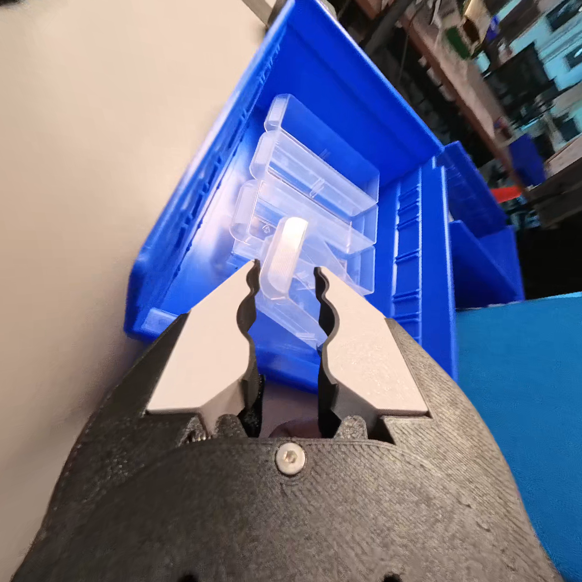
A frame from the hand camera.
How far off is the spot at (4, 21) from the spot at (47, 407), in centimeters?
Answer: 25.9 cm
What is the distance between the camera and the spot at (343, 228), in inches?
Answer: 9.8 in
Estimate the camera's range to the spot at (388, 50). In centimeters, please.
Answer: 133.6 cm
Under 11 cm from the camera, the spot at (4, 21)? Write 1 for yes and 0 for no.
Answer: 0
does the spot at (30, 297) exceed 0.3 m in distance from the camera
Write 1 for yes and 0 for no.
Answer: 0
